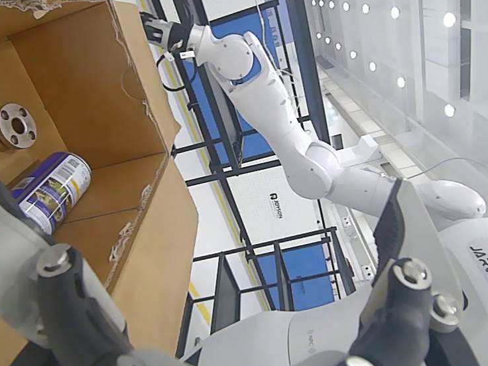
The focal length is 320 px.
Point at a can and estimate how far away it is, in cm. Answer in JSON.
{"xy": [48, 193], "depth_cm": 34.7}
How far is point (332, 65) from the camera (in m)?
6.90
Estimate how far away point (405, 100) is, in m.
5.90
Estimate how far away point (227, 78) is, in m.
0.63
